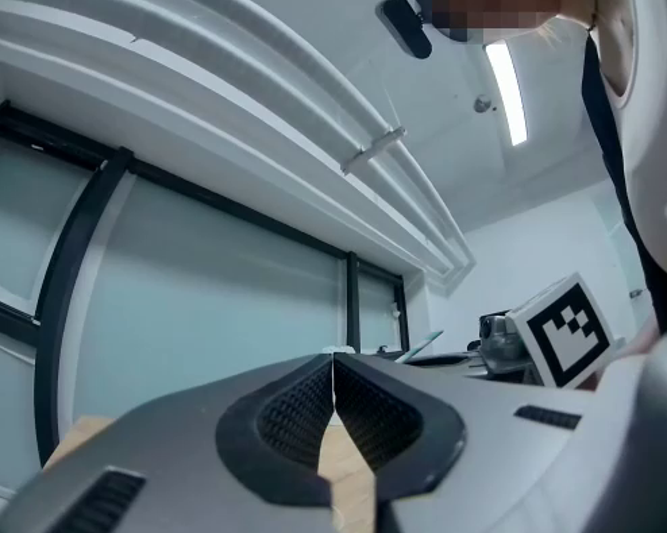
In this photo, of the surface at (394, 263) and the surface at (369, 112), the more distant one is the surface at (394, 263).
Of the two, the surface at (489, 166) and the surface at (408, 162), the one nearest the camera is the surface at (408, 162).
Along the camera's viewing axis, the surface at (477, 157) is 7.3 feet out.
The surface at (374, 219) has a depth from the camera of 5.2 feet.
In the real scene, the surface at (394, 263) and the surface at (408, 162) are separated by 3.6 feet, point to point.
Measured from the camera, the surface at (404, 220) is 5.8 feet away.
